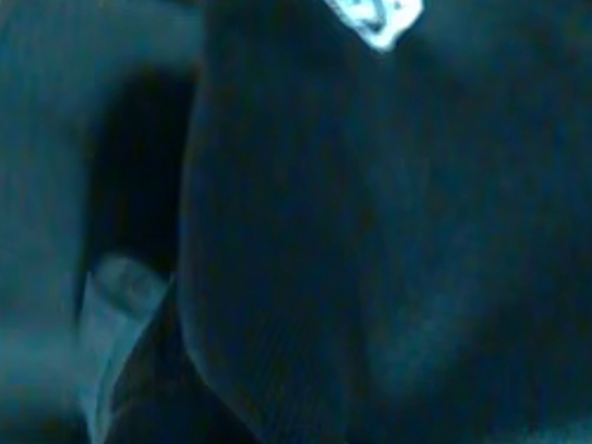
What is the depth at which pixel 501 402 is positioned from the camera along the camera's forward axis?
0.173m

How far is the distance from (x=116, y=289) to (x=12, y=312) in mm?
33

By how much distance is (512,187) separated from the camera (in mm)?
167

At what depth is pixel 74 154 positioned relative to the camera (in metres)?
0.173

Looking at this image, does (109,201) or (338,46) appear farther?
(109,201)

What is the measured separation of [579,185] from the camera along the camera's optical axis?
0.171 metres

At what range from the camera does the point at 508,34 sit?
156 mm

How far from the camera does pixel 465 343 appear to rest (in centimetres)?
17.0

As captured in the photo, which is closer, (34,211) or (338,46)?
(338,46)

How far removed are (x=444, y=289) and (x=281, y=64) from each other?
0.061 m

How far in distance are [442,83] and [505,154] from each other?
23 millimetres

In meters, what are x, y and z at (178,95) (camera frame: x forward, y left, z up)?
(0.161, 0.024, 0.026)

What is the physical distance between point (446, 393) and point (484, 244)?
0.111ft

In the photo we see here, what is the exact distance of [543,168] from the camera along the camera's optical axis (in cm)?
16.8

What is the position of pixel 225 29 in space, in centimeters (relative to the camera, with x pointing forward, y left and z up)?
(13.9, 1.3, 3.5)

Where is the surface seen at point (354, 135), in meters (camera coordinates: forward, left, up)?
(0.148, -0.012, 0.017)

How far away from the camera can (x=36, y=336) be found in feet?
0.663

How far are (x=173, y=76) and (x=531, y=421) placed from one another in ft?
0.366

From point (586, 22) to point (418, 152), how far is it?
0.045m

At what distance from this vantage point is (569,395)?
0.177 meters
